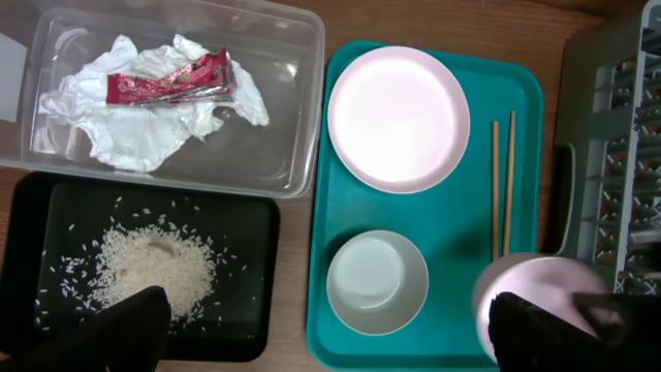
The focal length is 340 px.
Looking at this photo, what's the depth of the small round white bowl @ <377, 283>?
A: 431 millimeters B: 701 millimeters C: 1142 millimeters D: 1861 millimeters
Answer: A
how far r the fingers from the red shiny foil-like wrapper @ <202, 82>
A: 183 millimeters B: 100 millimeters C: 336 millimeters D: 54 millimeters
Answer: C
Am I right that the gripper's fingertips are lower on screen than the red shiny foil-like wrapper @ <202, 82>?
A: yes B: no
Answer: A
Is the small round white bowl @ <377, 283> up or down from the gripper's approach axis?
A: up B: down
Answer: B
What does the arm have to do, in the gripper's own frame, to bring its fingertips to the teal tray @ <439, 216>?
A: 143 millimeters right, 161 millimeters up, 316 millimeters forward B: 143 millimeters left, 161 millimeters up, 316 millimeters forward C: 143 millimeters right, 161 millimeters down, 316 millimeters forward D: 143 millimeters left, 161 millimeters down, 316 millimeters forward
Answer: C
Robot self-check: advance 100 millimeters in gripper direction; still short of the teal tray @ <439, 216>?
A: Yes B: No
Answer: A
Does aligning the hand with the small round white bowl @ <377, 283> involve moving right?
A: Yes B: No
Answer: A
